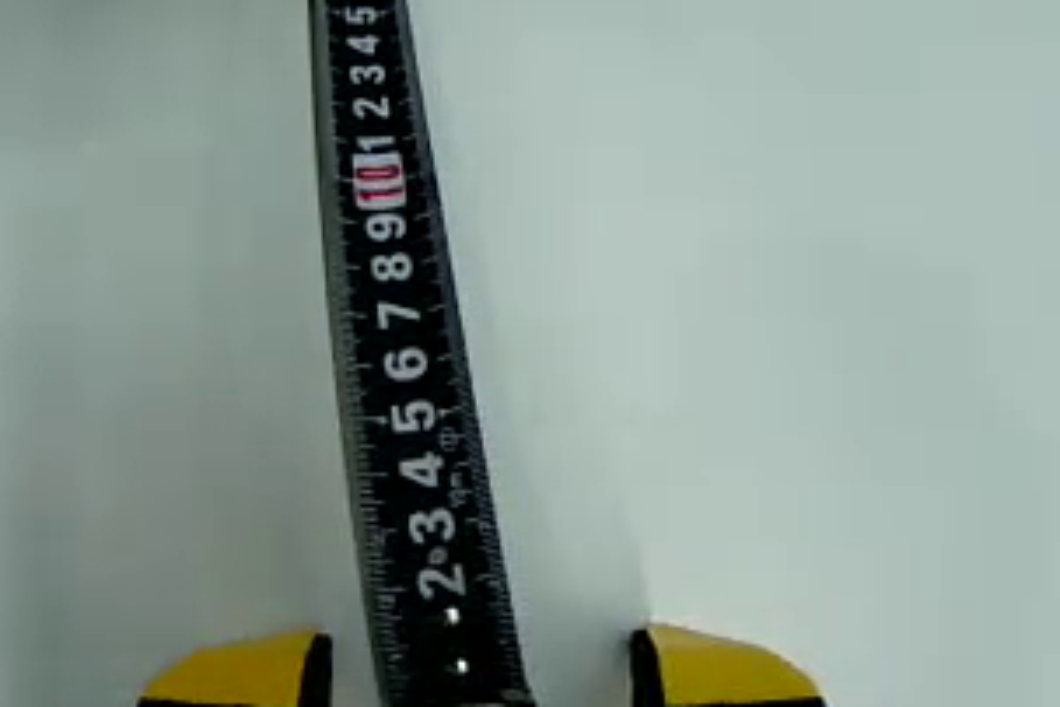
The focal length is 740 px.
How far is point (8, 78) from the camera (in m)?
0.183
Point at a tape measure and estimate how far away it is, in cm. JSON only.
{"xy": [439, 596], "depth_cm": 11.7}
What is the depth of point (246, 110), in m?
0.174
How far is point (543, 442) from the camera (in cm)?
14.2
